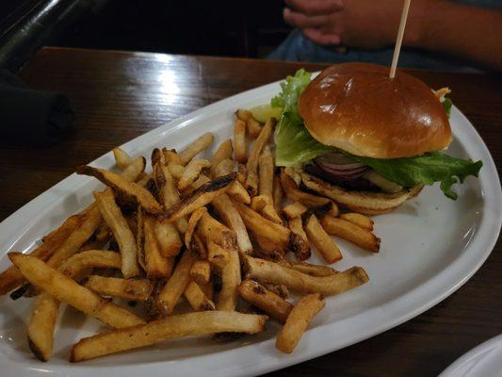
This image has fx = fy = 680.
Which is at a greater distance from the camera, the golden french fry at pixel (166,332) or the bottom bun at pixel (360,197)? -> The bottom bun is the more distant one.
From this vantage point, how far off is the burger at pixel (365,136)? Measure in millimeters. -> Close to 467 mm.
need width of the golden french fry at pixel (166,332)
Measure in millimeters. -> Somewhere near 12 mm.
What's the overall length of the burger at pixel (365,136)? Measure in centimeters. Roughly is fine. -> Best guess, 15 cm.
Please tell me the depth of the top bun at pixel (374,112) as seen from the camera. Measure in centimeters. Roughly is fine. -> It's roughly 47 cm from the lens.
